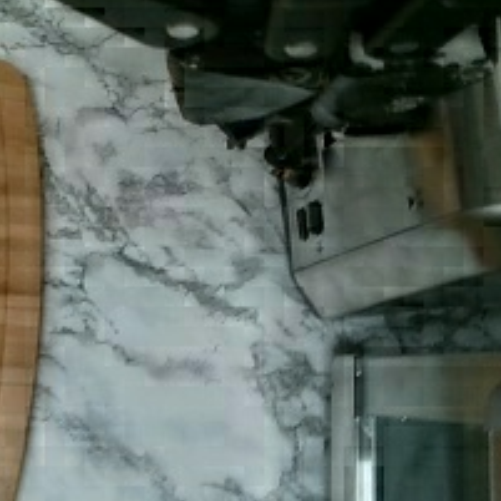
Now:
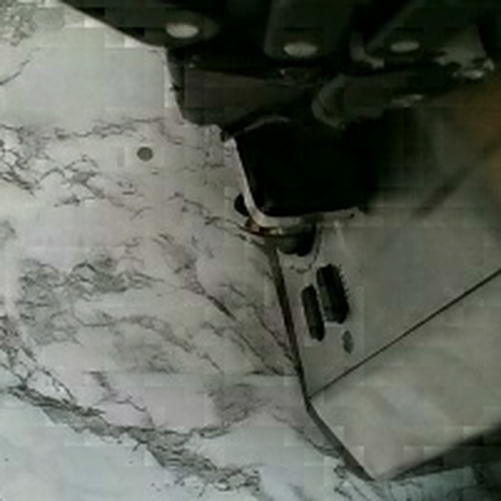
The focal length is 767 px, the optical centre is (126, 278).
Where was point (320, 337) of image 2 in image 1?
[304, 239]
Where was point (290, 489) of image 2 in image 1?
[275, 321]
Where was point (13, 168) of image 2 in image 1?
[114, 104]
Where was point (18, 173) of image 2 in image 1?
[118, 108]
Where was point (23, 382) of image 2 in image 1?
[121, 250]
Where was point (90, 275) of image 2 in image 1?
[163, 182]
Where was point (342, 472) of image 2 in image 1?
[306, 313]
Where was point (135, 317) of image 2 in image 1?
[190, 212]
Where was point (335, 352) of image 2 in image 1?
[312, 250]
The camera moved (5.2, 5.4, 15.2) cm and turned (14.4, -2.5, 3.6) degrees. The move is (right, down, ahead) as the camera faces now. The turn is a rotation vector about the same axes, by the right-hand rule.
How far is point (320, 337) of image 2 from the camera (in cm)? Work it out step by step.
Same point in image 1: (304, 239)
Lens distortion: small
Without the rotation = (304, 239) rotated by (-14.4, 2.5, -3.6) degrees = (347, 422)
Shift in y = 422 - 337 = 85 px
Pixels from centre = 422 - 278 = 144 px
Depth = (focal length * move down - pixels from centre * move ahead) / shift = (767 * 5.4 - 144 * 15.2) / 85 = (4141.8 - 2188.8) / 85 = 1953 / 85 = 23.0 cm
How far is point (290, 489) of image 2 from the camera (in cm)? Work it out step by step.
Same point in image 1: (275, 321)
Lens distortion: small
Without the rotation = (275, 321) rotated by (-14.4, 2.5, -3.6) degrees = (327, 511)
Shift in x = 327 - 290 = 37 px
Pixels from centre = 327 - 126 = 201 px
Depth = (focal length * move right - pixels from centre * move ahead) / shift = (767 * 5.2 - 201 * 15.2) / 37 = (3988.4 - 3055.2) / 37 = 933.2 / 37 = 25.2 cm
